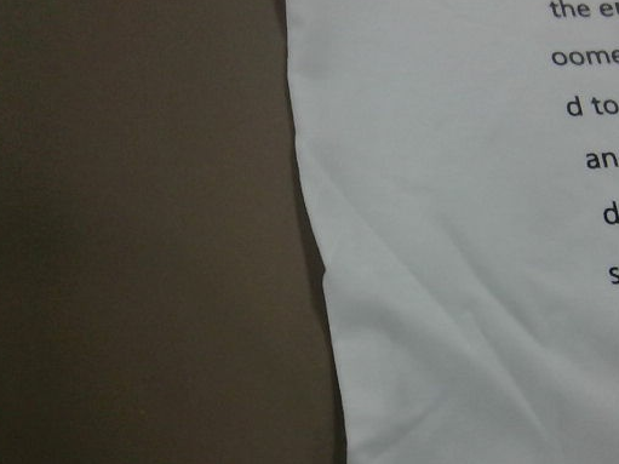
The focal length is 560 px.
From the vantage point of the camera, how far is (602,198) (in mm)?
206

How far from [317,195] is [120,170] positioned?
0.069 m

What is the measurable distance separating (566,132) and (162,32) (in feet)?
0.515

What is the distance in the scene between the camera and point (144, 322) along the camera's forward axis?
184 millimetres

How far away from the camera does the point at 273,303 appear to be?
0.618 feet

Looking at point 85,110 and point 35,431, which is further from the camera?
point 85,110

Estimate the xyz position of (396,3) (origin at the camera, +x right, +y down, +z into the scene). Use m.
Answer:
(0.034, -0.090, 0.224)

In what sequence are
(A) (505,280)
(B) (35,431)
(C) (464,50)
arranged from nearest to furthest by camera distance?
(B) (35,431)
(A) (505,280)
(C) (464,50)

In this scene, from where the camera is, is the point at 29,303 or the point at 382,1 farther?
the point at 382,1

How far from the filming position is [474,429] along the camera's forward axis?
179 millimetres

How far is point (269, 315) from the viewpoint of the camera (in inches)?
7.37

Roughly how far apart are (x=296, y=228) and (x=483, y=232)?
2.64 inches

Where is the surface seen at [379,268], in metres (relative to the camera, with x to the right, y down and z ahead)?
(0.024, 0.013, 0.193)

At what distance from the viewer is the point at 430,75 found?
216mm

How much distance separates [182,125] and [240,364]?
0.087 metres

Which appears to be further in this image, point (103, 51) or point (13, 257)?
point (103, 51)

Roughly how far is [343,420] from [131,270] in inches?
3.35

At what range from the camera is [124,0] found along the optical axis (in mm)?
217

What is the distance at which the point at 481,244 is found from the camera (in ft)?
0.648

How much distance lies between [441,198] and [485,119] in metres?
0.037

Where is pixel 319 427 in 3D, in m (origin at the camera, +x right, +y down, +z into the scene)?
(0.003, 0.062, 0.178)

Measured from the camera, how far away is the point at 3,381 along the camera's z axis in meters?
0.176

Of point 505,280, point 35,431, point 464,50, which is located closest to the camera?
point 35,431
